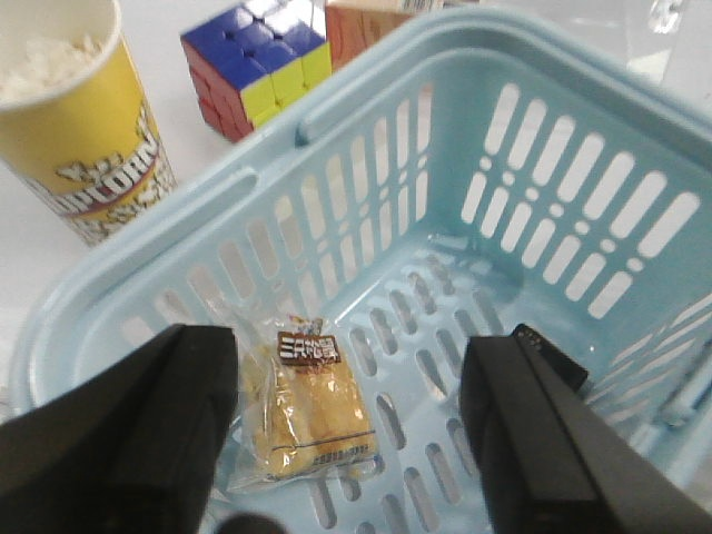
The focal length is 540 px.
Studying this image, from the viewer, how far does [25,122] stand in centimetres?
30.9

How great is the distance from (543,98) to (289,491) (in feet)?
0.940

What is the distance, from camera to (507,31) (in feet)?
1.006

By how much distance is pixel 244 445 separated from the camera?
0.987 feet

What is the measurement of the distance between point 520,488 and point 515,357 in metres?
0.031

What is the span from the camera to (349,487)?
0.350m

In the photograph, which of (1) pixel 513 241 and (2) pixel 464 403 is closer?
(2) pixel 464 403

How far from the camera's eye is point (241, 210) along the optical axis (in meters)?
0.271

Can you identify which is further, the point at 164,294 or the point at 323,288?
the point at 323,288

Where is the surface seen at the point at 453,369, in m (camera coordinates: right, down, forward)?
(0.068, 0.091, 0.388)

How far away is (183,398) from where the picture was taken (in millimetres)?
90

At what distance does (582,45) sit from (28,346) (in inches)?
11.84

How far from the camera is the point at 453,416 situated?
37.0 centimetres

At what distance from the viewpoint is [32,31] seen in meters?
0.359

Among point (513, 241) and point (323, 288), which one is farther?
point (513, 241)

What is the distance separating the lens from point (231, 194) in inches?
10.35

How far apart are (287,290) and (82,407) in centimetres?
26.6

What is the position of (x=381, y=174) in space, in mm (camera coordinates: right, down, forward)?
(15, -44, 348)

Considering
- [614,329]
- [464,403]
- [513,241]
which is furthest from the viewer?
[513,241]

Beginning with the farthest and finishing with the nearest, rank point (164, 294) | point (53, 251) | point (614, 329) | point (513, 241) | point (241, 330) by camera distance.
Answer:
point (53, 251)
point (513, 241)
point (614, 329)
point (241, 330)
point (164, 294)

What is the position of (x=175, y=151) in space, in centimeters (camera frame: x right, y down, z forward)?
(-16.9, -8.4, 50.9)

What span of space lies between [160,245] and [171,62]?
1.274ft

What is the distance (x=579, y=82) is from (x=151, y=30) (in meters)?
0.483
